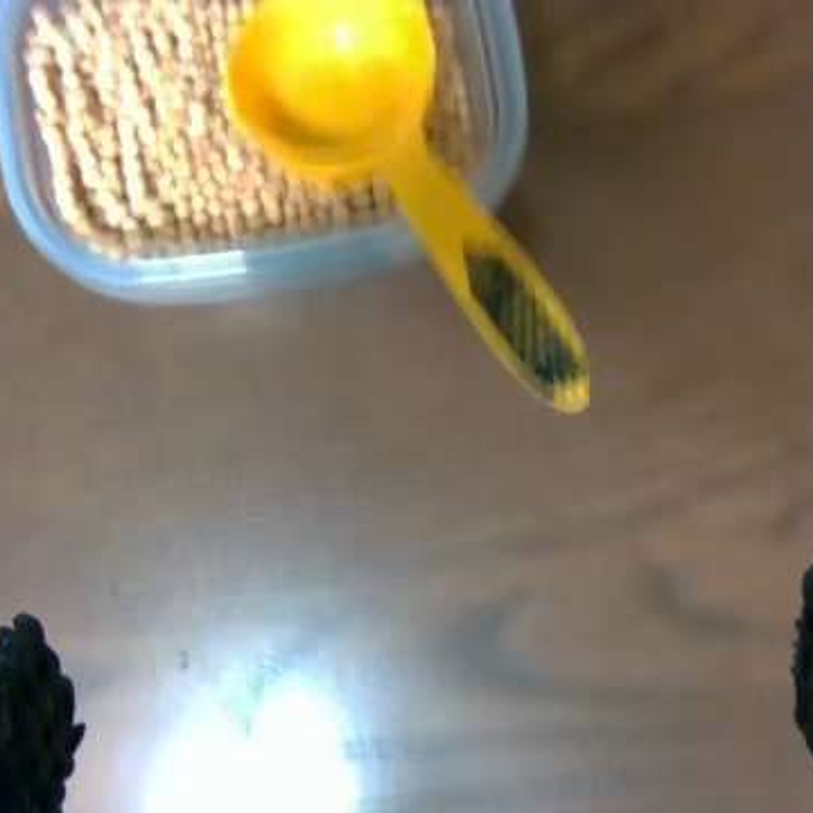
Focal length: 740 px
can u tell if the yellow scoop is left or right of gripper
Left, that's it.

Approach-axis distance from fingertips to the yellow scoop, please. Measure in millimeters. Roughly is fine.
The yellow scoop is 190 millimeters ahead.

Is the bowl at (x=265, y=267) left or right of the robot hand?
Left!

